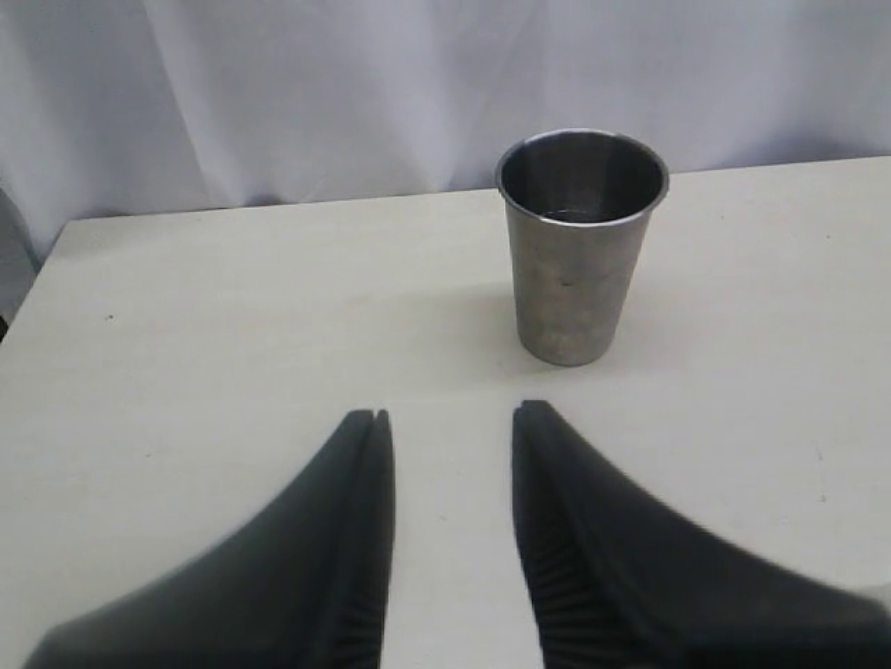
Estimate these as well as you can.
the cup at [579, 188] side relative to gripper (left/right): right
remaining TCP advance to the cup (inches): 12.2
